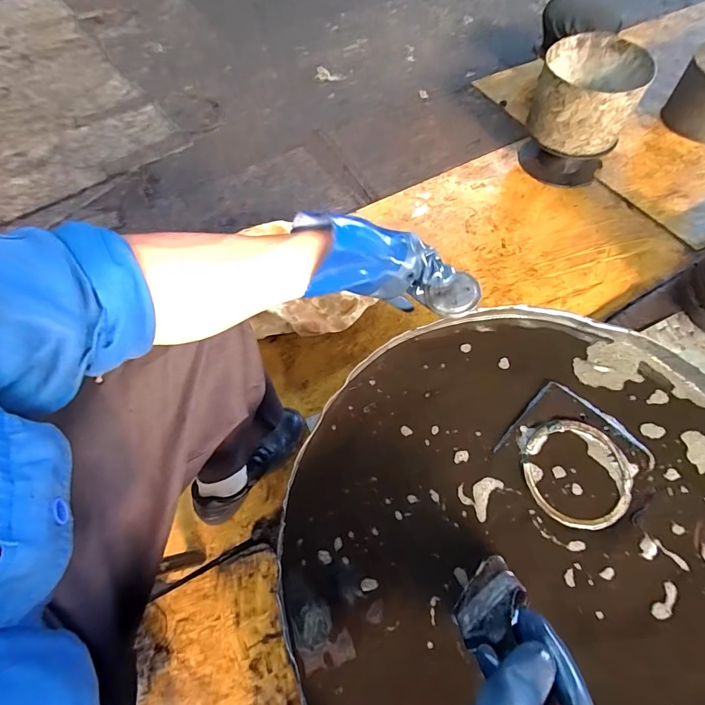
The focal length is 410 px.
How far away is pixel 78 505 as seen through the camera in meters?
0.404

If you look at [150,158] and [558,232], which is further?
[150,158]

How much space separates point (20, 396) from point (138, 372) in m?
0.109

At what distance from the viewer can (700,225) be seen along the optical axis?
1.189m

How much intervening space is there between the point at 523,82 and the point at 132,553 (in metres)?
1.932

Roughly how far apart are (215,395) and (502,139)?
1.408m

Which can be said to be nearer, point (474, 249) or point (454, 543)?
point (454, 543)

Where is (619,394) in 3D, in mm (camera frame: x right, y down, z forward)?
(339, 54, 509)

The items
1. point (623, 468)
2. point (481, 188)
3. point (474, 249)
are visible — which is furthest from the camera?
point (481, 188)

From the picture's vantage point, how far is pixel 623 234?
1.183 metres

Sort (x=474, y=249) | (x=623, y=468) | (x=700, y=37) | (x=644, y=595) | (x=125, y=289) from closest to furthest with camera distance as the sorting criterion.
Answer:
(x=125, y=289)
(x=644, y=595)
(x=623, y=468)
(x=474, y=249)
(x=700, y=37)

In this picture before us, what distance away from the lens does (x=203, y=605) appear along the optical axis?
2.454 feet

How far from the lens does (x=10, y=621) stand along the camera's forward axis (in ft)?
0.766

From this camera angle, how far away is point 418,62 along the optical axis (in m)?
1.665

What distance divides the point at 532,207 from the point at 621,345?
85.4 centimetres

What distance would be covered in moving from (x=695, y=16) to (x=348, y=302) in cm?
234.3

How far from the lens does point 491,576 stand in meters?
0.395

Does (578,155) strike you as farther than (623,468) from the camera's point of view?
Yes

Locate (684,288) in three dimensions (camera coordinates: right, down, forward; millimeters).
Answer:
(833, -160, 1007)

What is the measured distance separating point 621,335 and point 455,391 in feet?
0.771

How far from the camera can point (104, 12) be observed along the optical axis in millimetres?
1744

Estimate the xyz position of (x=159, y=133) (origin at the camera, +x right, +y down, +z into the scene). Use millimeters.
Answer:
(-657, -745, 1405)

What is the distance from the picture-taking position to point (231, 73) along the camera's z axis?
157.2 cm
